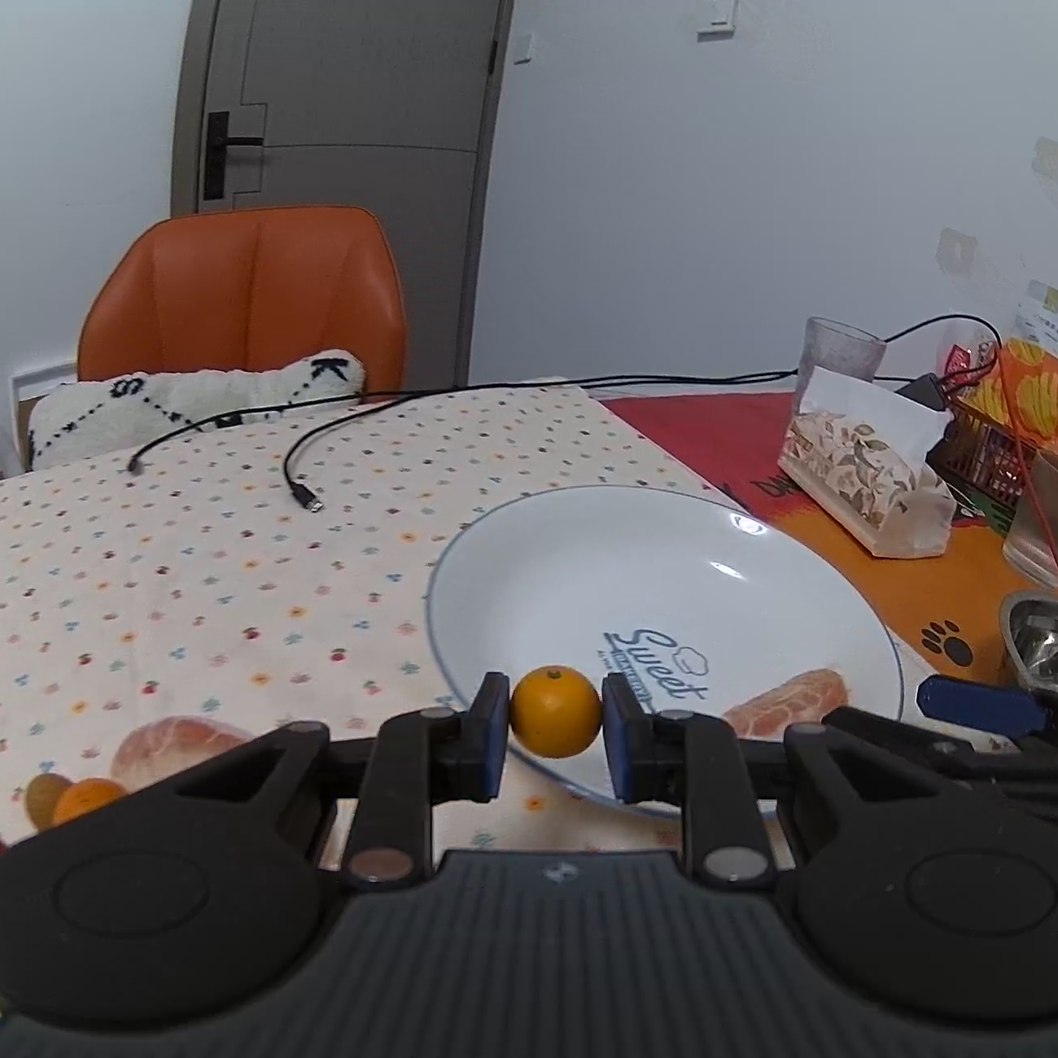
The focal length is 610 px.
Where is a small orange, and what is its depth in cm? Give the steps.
Position in the image: (556, 710)
Opposite edges: (555, 666), (555, 758)
Apparent span = 758 - 666 = 92 px
True span ≈ 2.3 cm
Depth = focal length × true span / apparent span = 610 × 2.3 / 92 = 15.2 cm
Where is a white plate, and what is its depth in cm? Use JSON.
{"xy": [566, 562], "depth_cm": 30.6}
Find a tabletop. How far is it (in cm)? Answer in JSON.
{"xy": [159, 570], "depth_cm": 27.5}
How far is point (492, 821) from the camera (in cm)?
19.6
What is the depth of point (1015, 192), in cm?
49.8
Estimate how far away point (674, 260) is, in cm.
104.5
